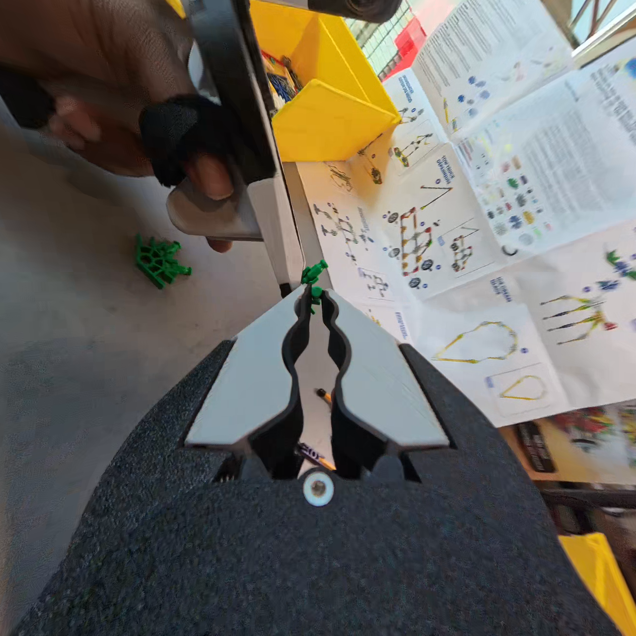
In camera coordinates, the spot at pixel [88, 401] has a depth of 5 in.
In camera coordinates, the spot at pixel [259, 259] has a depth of 9 in.
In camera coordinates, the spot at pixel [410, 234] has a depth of 16 in.
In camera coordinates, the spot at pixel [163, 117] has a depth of 4 in.
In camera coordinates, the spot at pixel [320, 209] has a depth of 14 in.
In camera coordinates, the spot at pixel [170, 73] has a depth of 4 in.
